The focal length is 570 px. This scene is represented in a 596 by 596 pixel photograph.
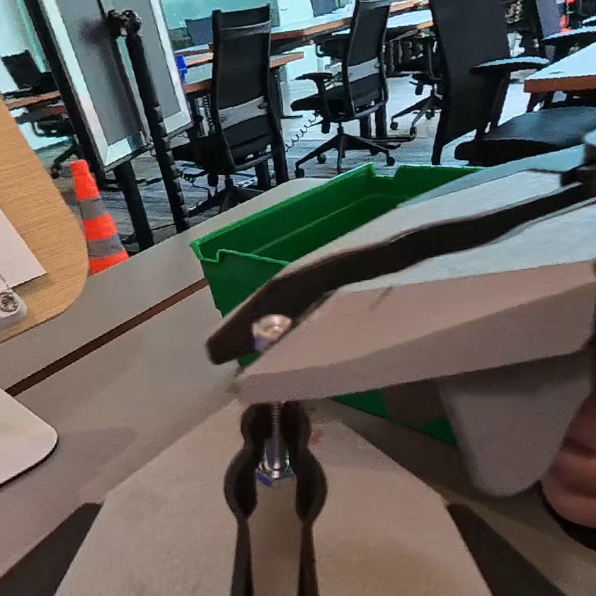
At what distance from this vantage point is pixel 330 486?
0.307ft

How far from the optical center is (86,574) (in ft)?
0.24

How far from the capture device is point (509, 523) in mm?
275

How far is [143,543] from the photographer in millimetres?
79

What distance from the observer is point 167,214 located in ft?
13.49

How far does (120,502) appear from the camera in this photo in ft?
0.29

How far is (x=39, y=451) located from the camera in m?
0.38

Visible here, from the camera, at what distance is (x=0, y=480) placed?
35.7 cm
